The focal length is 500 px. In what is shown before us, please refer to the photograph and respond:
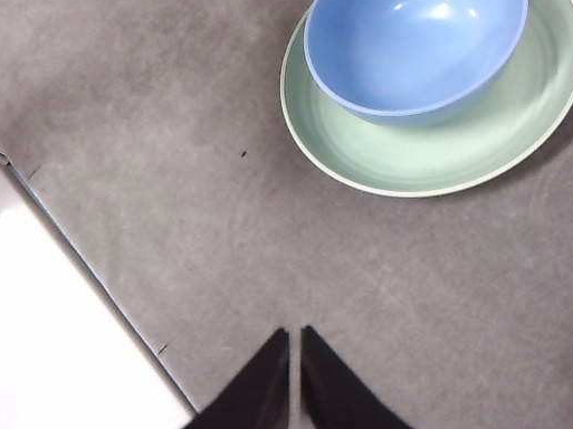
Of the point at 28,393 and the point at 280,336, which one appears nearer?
the point at 280,336

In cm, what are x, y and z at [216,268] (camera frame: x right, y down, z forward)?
(-5.2, 4.0, 37.1)

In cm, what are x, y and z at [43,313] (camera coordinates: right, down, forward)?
(-19.7, 8.0, 41.1)

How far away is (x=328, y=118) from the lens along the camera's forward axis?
38.1cm

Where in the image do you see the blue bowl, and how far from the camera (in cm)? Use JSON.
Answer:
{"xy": [412, 32], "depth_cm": 37.0}

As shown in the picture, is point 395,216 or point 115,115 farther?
point 115,115

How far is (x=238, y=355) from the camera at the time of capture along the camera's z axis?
343mm

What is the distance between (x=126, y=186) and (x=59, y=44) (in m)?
0.196

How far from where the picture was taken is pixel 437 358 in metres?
0.299

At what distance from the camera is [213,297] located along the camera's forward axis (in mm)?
364

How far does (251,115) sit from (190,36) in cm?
11.2

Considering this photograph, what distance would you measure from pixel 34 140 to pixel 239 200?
23.3 centimetres

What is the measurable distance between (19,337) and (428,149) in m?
0.351

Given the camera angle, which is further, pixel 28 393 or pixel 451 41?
pixel 28 393

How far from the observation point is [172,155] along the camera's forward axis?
0.420 meters

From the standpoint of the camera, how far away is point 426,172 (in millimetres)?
335

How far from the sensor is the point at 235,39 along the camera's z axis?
0.439 meters

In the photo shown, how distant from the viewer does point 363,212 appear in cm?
34.7
